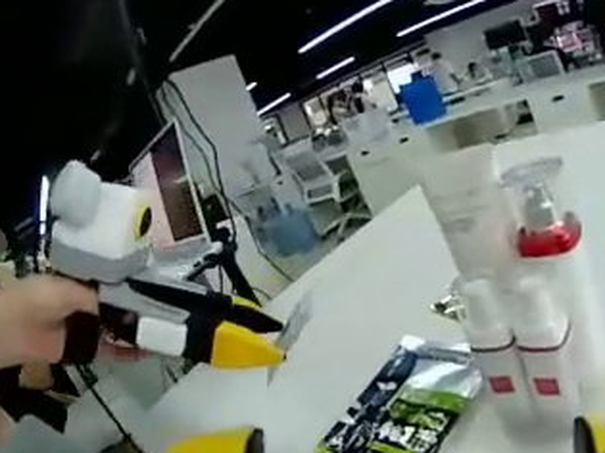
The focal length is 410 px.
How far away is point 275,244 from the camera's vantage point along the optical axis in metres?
3.758

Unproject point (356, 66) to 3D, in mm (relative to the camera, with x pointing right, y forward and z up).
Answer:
(662, 5406, 2283)

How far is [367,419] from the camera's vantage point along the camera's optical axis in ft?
1.025

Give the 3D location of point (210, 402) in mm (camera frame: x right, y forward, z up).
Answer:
(-132, 486, -222)

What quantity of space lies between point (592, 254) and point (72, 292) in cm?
48.9

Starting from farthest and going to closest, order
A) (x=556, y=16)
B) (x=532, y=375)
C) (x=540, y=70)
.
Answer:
1. (x=556, y=16)
2. (x=540, y=70)
3. (x=532, y=375)

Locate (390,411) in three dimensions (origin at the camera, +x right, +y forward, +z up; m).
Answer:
(0.067, 0.307, -0.155)

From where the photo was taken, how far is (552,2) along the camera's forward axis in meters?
3.556

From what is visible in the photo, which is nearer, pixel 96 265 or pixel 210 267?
pixel 96 265

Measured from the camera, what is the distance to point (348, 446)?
296 millimetres

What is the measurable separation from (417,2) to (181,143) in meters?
5.311

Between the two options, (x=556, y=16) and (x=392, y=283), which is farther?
(x=556, y=16)

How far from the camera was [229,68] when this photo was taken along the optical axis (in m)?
4.835

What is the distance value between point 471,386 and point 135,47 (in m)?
0.603

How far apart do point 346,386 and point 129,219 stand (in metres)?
0.258

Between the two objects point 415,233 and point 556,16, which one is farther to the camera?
point 556,16

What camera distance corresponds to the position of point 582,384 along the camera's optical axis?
19.8 cm

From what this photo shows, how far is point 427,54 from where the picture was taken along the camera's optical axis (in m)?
5.145

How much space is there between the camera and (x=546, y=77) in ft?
9.317

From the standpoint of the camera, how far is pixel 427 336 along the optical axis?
39.2 cm

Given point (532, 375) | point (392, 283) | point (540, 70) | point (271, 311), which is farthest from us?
point (540, 70)

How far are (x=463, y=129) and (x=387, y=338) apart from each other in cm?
300.0

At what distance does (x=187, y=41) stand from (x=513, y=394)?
15.520ft
